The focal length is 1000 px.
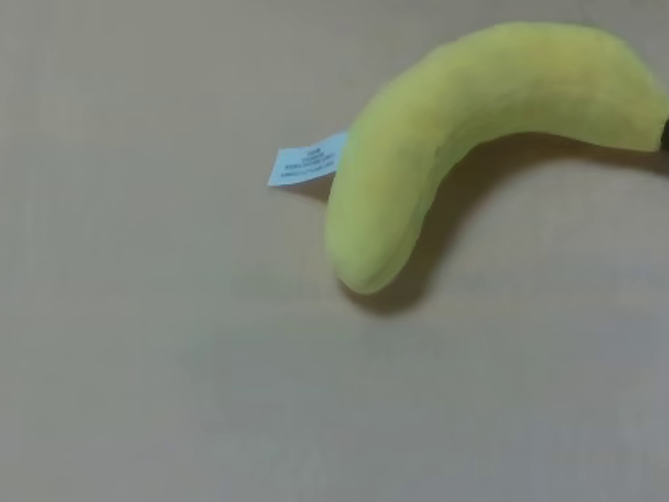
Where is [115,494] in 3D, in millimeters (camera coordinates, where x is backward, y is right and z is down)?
(-345, -76, 84)

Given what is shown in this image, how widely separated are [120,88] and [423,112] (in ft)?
0.472

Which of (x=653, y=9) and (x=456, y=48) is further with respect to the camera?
(x=653, y=9)

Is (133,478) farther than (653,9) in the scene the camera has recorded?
No

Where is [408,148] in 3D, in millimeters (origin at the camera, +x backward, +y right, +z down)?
(-384, 28, -39)

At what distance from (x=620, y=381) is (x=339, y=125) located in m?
0.161

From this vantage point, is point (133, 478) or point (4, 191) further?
point (4, 191)

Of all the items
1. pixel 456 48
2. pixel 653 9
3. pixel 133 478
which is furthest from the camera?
pixel 653 9

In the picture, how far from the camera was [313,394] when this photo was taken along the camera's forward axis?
14.54 inches

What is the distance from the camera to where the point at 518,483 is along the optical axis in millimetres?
354

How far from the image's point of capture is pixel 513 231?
0.415 meters

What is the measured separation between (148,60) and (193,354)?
0.153 meters

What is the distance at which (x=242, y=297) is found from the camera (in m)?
0.391

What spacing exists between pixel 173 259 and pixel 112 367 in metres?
0.052

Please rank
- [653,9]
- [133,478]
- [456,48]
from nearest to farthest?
[133,478], [456,48], [653,9]

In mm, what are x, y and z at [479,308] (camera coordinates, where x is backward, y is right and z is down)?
(-393, 57, 23)

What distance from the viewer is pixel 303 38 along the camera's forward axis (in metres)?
0.470

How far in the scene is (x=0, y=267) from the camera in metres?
0.394

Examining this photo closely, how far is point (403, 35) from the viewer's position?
0.473m

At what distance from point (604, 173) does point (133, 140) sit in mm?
203

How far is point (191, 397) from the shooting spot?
0.367 m

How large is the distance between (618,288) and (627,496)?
87 mm

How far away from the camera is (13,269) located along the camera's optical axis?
39.3 cm
